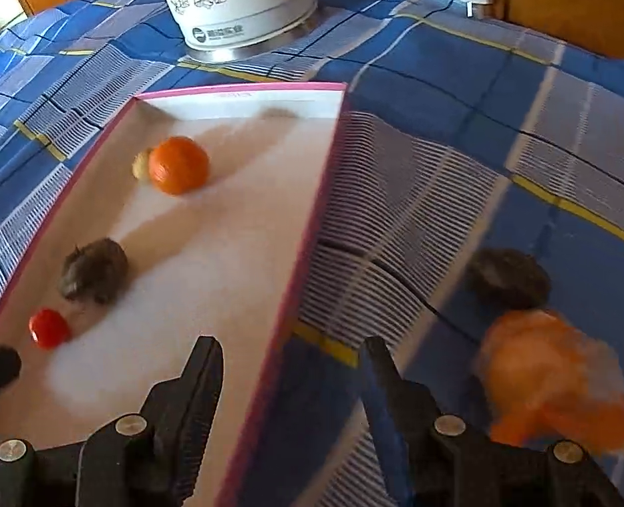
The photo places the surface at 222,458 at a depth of 0.170 m.
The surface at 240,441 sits 0.148 m from the camera.
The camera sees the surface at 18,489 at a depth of 0.051 m.
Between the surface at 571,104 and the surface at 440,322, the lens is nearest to the surface at 440,322.
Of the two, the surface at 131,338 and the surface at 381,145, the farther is the surface at 381,145.
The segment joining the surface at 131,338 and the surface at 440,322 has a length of 0.167 m.
